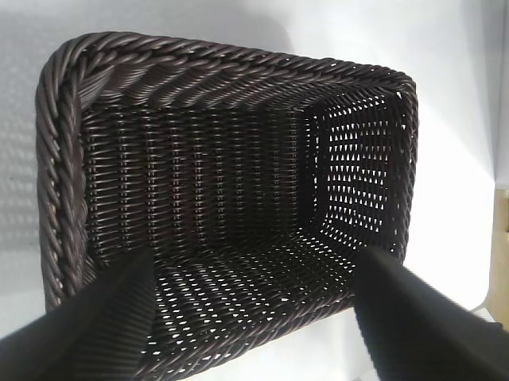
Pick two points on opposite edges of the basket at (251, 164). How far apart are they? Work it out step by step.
True size ≈ 18.0 cm
Edges: (226, 45), (226, 360)
Size in the image = 360 − 45 = 315 px
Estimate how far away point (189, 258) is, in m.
0.322
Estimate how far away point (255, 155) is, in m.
0.355
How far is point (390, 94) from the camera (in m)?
0.321
